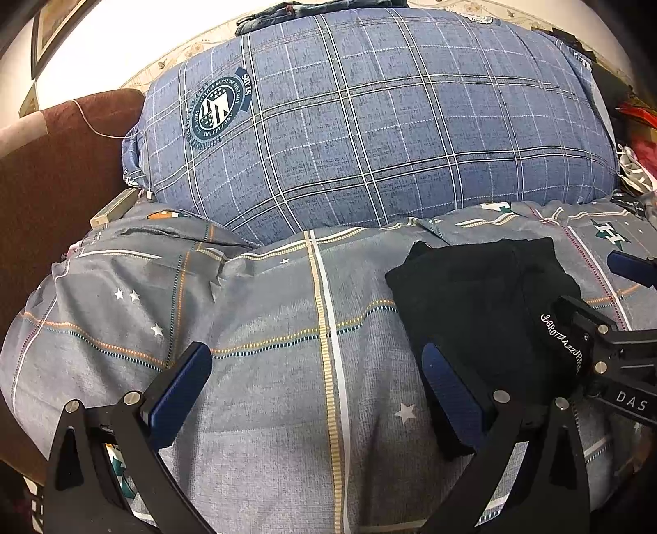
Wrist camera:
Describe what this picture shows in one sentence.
Black gripper jaws reach toward a folded black garment lying on a grey patterned cover, with a large blue plaid pillow behind it.
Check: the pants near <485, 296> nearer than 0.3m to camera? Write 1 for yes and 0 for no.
1
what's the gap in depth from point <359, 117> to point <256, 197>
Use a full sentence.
Relative to the camera, point <256, 197> is deeper than point <359, 117> by 0.062m.
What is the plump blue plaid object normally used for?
Resting your head
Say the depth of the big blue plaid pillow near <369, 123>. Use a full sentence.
From the look of it, the big blue plaid pillow near <369, 123> is 0.366m from the camera.
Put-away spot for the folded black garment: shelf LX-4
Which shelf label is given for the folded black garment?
The folded black garment should go on shelf LX-4.
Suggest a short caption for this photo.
Grippers over a folded black garment
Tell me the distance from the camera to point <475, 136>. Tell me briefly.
Point <475, 136> has a depth from the camera of 0.343m.
